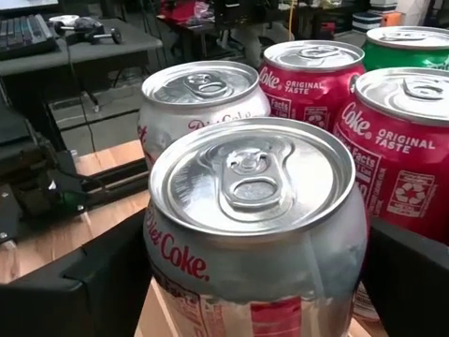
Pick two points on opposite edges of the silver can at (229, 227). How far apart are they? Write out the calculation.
Real span ≈ 6.0 cm
Endpoints: (144, 227), (368, 227)
Span in the image = 368 - 144 = 224 px
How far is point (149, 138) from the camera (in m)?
0.135
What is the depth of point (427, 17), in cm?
428.4
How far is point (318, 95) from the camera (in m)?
0.150
